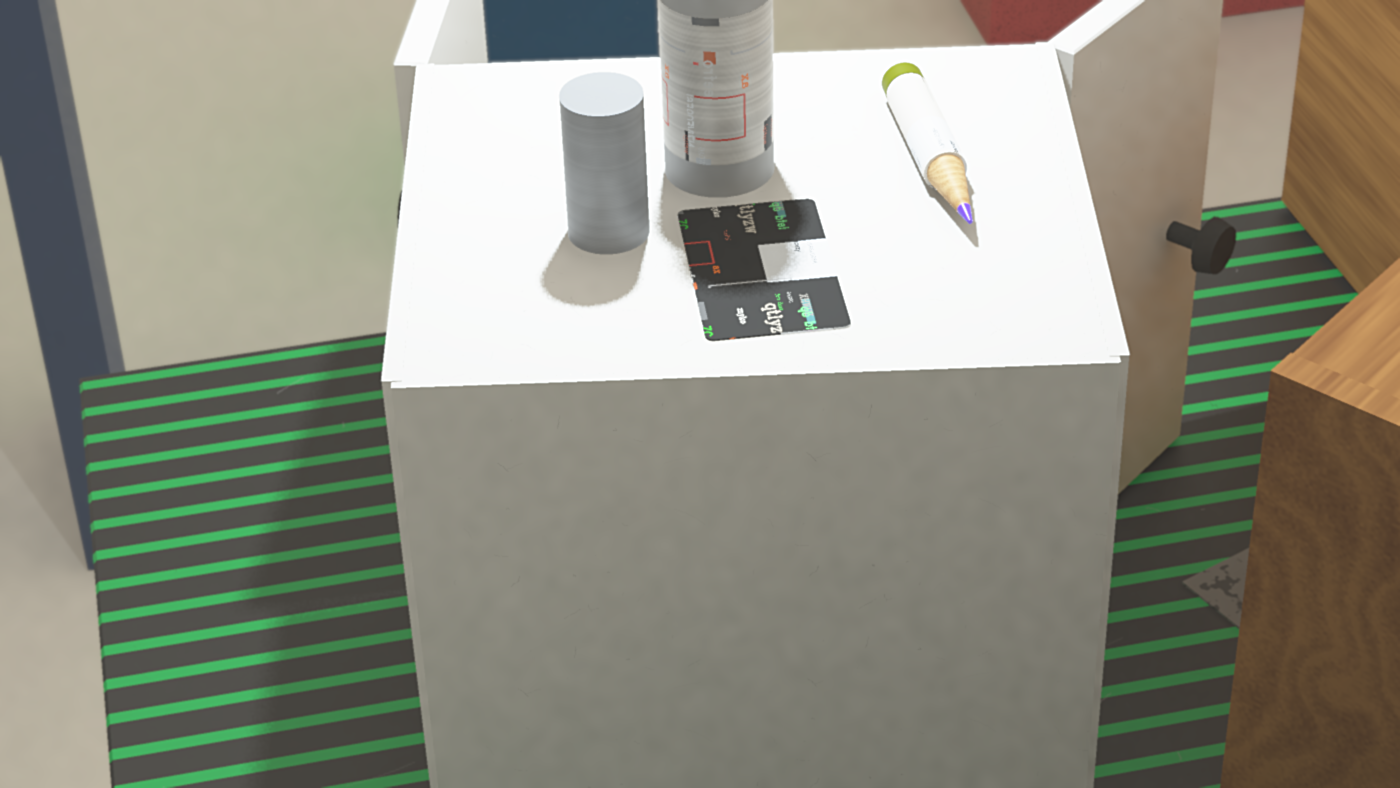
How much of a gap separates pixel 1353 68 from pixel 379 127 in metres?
1.969

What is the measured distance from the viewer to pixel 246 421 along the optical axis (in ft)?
4.773

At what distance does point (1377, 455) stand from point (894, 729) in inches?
8.75

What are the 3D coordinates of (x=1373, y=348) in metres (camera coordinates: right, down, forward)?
(0.250, -0.017, 1.035)

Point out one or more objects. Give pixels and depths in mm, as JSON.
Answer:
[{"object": "card", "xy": [762, 270], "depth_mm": 1047}]

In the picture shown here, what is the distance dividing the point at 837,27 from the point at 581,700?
7.997 ft

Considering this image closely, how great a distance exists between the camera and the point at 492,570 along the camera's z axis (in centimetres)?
105.0

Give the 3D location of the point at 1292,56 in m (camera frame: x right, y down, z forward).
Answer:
(0.714, -0.407, 3.367)

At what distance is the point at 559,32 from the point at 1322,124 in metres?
1.505

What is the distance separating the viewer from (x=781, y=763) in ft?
3.658

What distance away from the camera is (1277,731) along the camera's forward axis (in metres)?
1.117

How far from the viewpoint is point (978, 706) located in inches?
43.25

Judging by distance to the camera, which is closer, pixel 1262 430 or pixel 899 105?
pixel 899 105

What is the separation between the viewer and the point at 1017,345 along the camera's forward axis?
1.007 m

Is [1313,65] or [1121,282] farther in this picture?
[1313,65]

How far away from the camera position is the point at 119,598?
53.02 inches

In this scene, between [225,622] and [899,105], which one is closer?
[899,105]

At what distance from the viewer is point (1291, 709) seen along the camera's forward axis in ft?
3.626
